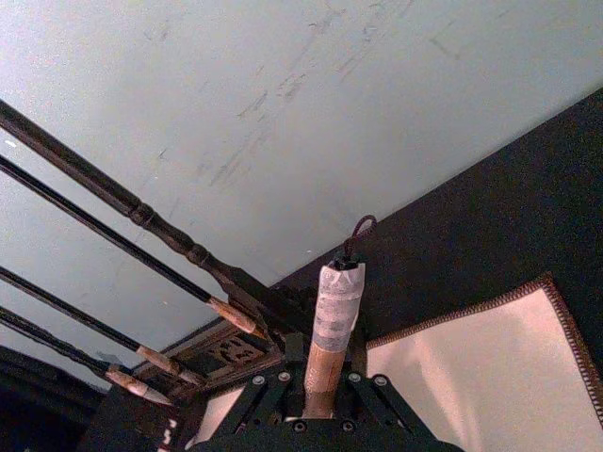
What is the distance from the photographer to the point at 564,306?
206 mm

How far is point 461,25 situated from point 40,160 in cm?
47.6

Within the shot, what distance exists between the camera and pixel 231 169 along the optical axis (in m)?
0.410

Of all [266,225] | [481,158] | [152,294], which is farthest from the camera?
[152,294]

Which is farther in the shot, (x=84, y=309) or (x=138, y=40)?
(x=84, y=309)

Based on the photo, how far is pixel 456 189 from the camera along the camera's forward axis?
0.344 m

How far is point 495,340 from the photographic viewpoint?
226 millimetres

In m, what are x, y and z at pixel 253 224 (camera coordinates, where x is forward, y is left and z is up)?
(0.463, 0.057, 0.002)

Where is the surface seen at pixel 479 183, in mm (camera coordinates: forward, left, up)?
(325, -158, 38)

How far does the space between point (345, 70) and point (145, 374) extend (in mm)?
353

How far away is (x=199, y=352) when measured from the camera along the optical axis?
0.323 metres

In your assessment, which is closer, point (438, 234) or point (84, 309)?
point (438, 234)

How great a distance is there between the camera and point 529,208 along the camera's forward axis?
0.876 feet

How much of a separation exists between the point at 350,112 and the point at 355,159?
0.051 meters

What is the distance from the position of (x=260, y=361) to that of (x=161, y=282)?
339 mm

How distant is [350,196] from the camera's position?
0.407 metres

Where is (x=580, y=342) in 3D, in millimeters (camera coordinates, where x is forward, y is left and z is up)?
(191, -146, -60)

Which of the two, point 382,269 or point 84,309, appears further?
point 84,309

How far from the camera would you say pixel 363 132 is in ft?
1.155

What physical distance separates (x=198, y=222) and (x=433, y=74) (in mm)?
320

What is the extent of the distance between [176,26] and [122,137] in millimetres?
146

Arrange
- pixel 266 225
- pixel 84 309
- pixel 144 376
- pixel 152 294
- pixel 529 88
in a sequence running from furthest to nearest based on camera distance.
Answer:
pixel 84 309 > pixel 152 294 > pixel 266 225 > pixel 144 376 > pixel 529 88

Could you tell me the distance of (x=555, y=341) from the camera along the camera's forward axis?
200mm
